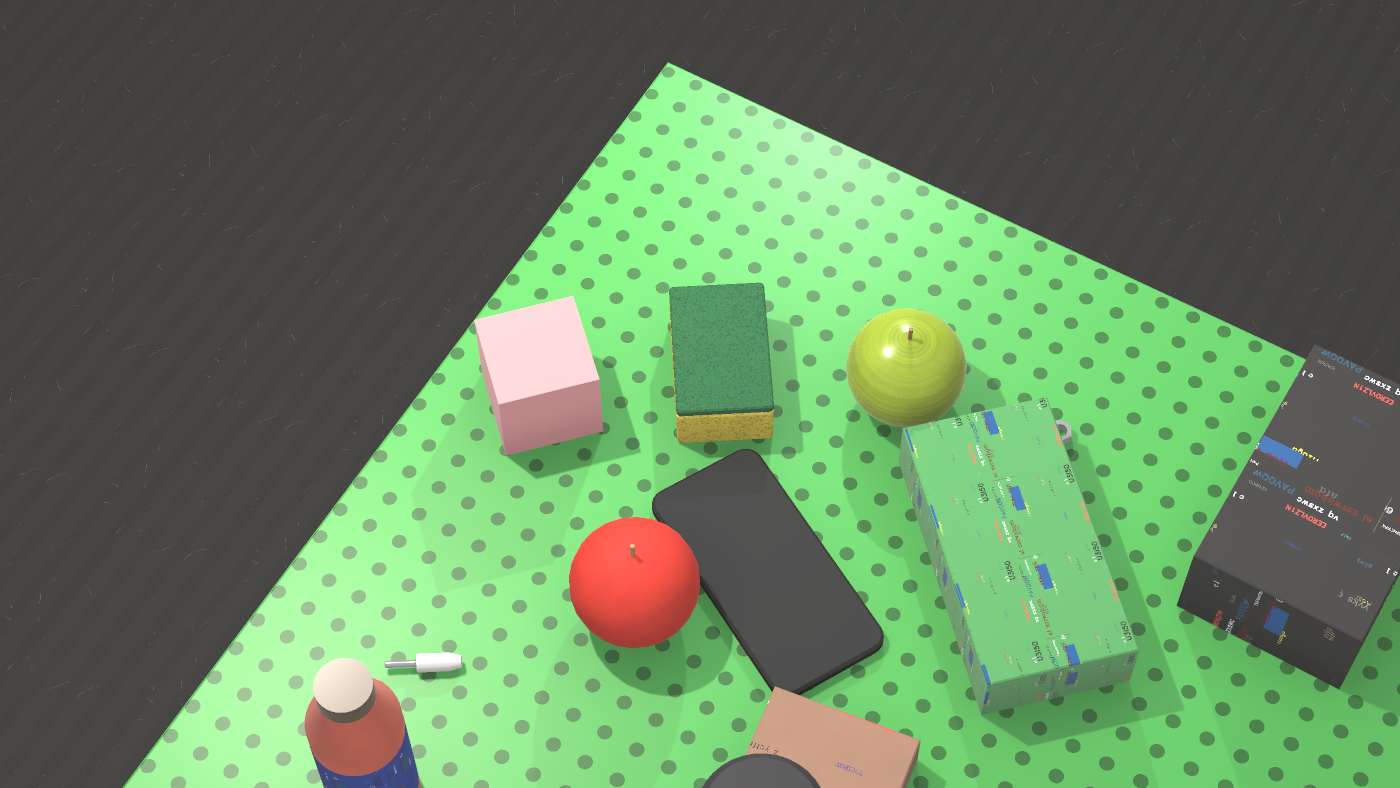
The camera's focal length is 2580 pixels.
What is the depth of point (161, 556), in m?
2.24
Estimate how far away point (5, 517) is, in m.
2.26
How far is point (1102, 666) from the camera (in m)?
1.41
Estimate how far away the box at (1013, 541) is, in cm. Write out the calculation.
Actual size ≈ 17.1 cm
Edge pixels: (972, 413), (1064, 695)
Apparent size = √((1064 - 972)² + (695 - 413)²) = 297 px
Distance = focal length × actual size / apparent size = 2580 × 17.1 / 297 = 148.5 cm
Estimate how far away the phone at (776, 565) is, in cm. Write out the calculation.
Actual size ≈ 7.3 cm
Edge pixels: (715, 607), (818, 538)
Apparent size = √((818 - 715)² + (607 - 538)²) = 124 px
Distance = focal length × actual size / apparent size = 2580 × 7.3 / 124 = 151.9 cm
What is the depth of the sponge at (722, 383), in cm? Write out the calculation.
Actual size ≈ 9.4 cm
Edge pixels: (717, 285), (726, 440)
Apparent size = √((726 - 717)² + (440 - 285)²) = 155 px
Distance = focal length × actual size / apparent size = 2580 × 9.4 / 155 = 156.5 cm
